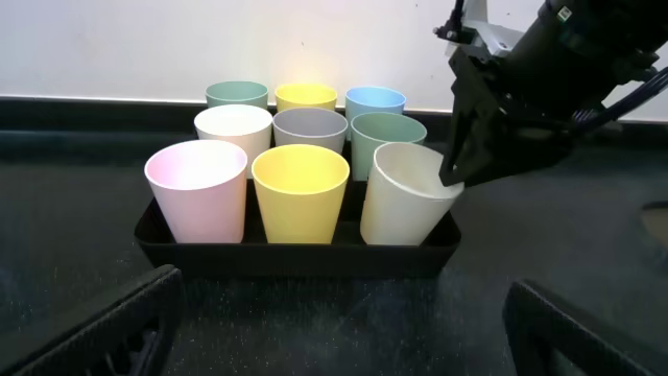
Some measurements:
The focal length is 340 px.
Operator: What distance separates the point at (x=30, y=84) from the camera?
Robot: 18.2 in.
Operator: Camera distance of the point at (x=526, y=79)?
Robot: 7.2 in.
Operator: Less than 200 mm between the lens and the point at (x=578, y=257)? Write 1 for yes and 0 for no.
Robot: 0
